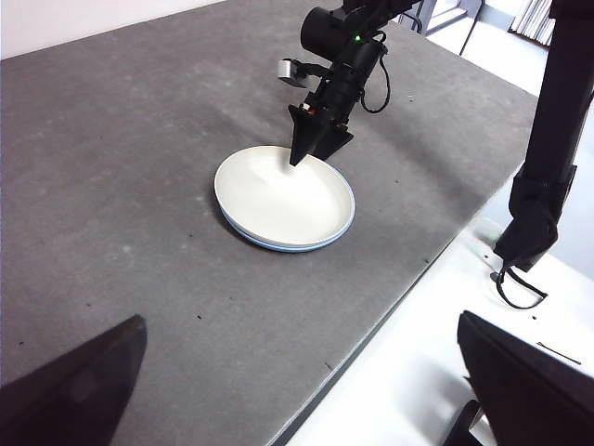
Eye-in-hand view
Camera-to-point (404, 171) range?
Answer: 72.8 cm
Distance from camera to point (24, 36) minus distance to point (567, 429): what is it?
Answer: 67.8 cm
What depth does the camera see point (466, 403) at?
Answer: 48.3 cm
What's the extra depth of point (256, 317) beyond point (127, 416)?
Answer: 9.0 cm
If you stretched a string from point (567, 429) straight to point (127, 416), how long would it be?
Answer: 42.9 cm
In three-dimensional space, how far apart are point (24, 36) and point (466, 403)?
Answer: 91.6 cm
Estimate the distance that separates point (404, 171) and point (256, 317).
Answer: 38.0 cm
